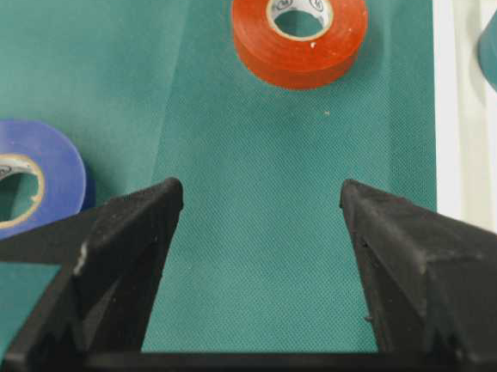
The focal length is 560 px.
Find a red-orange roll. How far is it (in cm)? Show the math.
Location: (258, 37)
Endpoints: (232, 24), (367, 24)
Size in the image = 367 − 232 = 135 px
Actual size ≈ 7.3 cm
Distance from the camera = focal length × actual size ÷ size in the image = 560 × 7.3 ÷ 135 = 30.3 cm
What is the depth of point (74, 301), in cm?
8.7
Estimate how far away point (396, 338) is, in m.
0.117
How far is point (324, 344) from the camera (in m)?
0.255
